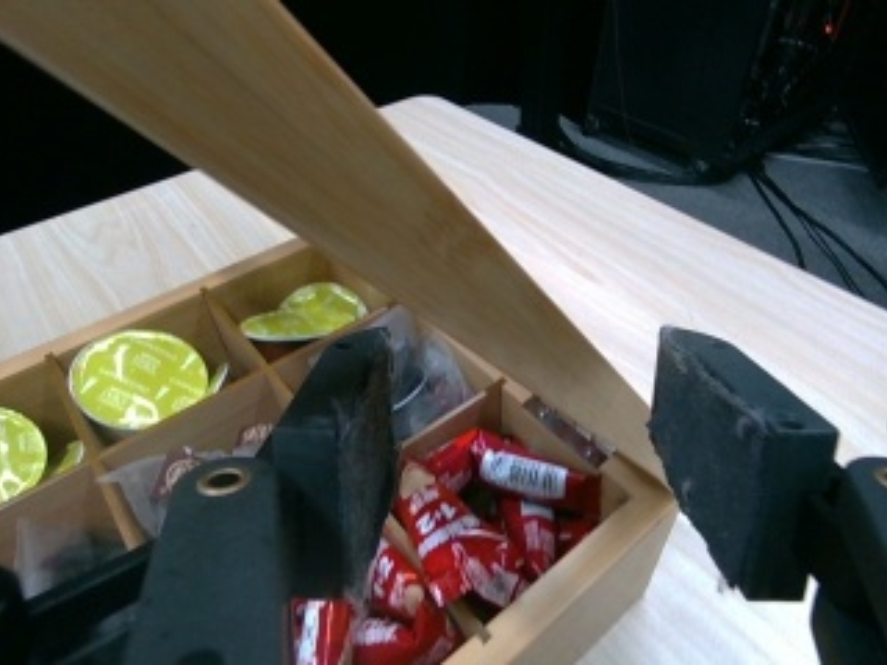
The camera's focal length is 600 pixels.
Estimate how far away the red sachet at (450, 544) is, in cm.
17.6
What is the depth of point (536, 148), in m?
0.555
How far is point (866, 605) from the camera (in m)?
0.061
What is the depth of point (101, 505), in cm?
22.4
